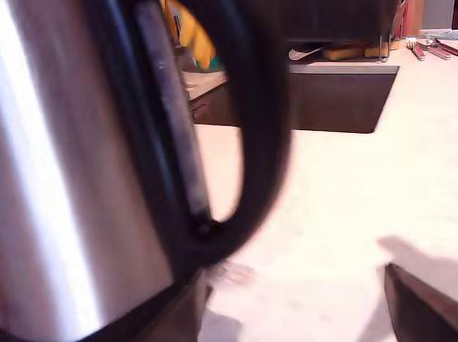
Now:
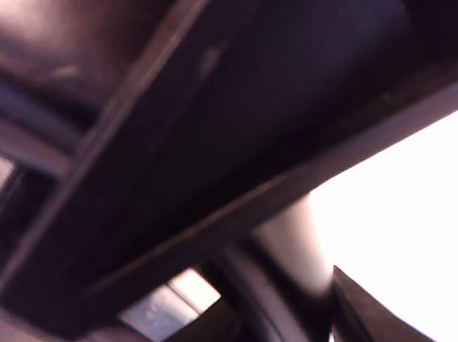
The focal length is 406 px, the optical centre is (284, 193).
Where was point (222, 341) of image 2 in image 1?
on the gripper
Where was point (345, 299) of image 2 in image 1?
on the gripper
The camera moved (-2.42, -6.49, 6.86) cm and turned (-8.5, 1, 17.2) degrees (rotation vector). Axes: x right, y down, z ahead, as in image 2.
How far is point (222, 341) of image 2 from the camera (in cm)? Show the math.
Match in image 1: it moves with the camera, so can't triangulate
Depth by eye ≈ 8.6 cm
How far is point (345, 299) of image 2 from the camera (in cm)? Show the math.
Match in image 1: it moves with the camera, so can't triangulate
Depth by eye ≈ 10.5 cm
